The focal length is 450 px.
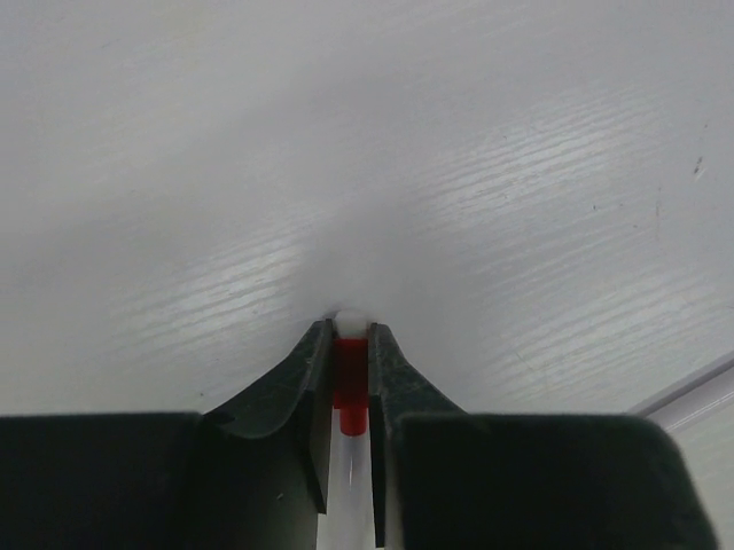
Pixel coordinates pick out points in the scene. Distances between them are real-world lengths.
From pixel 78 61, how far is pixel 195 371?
0.103 meters

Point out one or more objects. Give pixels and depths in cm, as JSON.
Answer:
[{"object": "pale barrel", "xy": [352, 482], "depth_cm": 15.8}, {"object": "red cap", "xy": [352, 384], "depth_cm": 14.0}]

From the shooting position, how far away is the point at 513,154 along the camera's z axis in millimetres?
143

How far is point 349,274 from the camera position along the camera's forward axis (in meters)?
0.147

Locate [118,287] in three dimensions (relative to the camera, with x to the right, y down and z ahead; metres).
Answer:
(-0.082, 0.002, 0.145)

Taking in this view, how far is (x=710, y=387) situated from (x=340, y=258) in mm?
136

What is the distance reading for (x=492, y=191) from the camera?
0.144 metres

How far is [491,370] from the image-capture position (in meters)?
0.153

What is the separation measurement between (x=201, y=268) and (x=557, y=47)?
133 mm

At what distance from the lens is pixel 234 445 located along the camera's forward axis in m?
0.043

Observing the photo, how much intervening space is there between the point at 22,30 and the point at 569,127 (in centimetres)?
16.9

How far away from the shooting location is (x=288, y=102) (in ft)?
0.453

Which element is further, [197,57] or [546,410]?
[546,410]

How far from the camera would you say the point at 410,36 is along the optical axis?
136 millimetres

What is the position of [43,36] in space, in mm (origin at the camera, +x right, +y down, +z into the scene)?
(-98, -73, 133)

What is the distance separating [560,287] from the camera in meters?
0.150
